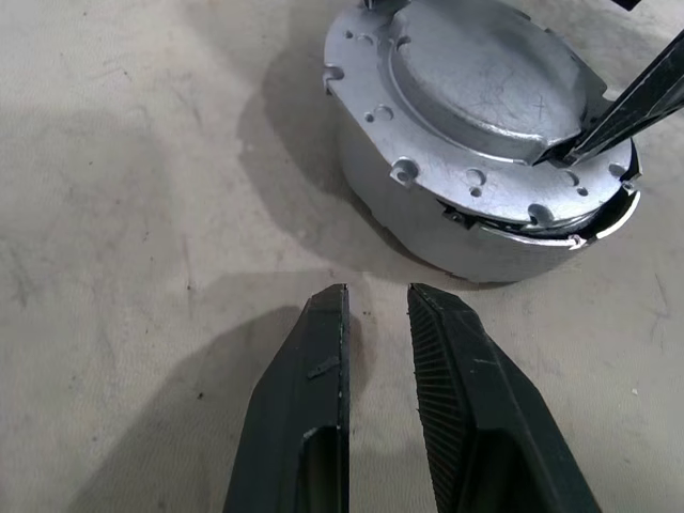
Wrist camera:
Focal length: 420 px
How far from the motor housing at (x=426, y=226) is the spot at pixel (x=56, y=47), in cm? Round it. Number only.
13
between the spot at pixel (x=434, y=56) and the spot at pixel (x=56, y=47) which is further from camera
spot at pixel (x=56, y=47)
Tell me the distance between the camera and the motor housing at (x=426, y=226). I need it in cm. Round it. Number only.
11
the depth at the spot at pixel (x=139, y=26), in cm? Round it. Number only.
15
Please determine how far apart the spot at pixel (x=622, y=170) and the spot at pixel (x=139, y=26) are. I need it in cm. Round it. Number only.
16
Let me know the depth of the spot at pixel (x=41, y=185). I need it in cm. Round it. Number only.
11
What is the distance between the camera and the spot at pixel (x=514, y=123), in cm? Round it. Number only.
11
